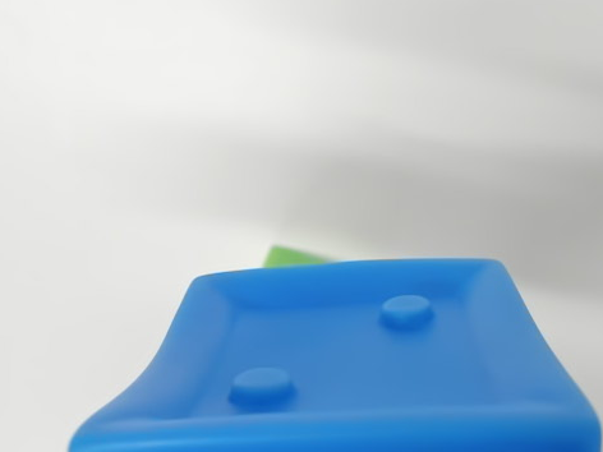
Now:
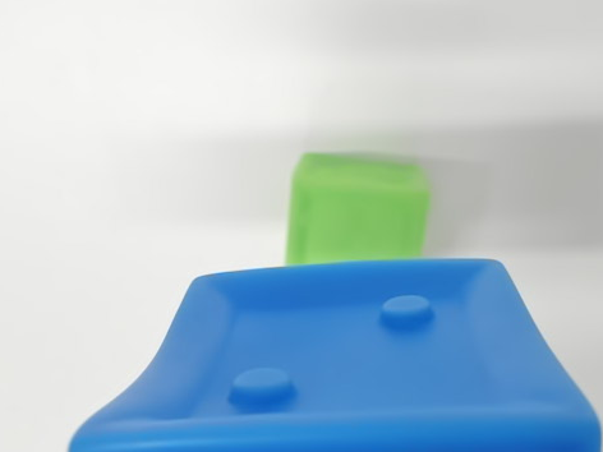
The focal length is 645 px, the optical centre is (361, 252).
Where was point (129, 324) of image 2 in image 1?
[63, 373]
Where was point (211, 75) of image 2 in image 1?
[197, 156]
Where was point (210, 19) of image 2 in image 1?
[207, 103]
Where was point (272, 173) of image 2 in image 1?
[239, 258]
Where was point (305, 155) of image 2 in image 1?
[275, 249]
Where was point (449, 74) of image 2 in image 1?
[429, 204]
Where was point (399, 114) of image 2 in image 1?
[374, 230]
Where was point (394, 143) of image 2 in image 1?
[363, 255]
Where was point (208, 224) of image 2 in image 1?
[164, 293]
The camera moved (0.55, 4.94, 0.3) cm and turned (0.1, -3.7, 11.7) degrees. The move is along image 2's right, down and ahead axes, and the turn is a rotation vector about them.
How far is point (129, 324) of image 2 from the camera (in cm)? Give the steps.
Same point in image 1: (63, 373)
Lens distortion: small
Without the rotation = (63, 373) rotated by (-0.1, 3.7, -11.7) degrees = (141, 423)
Parallax in y = 423 - 324 = 99 px
Pixels from centre = 423 - 252 = 171 px
Depth = (focal length × move down - pixels from centre × move ahead) / parallax = (645 × 4.94 - 171 × 0.3) / 99 = (3186.3 - 51.3) / 99 = 3135 / 99 = 31.7 cm
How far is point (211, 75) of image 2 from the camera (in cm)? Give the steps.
Same point in image 1: (197, 156)
Lens distortion: small
Without the rotation = (197, 156) rotated by (-0.1, 3.7, -11.7) degrees = (225, 189)
Parallax in y = 189 - 75 = 114 px
Pixels from centre = 189 - 252 = -63 px
Depth = (focal length × move down - pixels from centre × move ahead) / parallax = (645 × 4.94 - (-63) × 0.3) / 114 = (3186.3 - (-18.9)) / 114 = 3205.2 / 114 = 28.1 cm
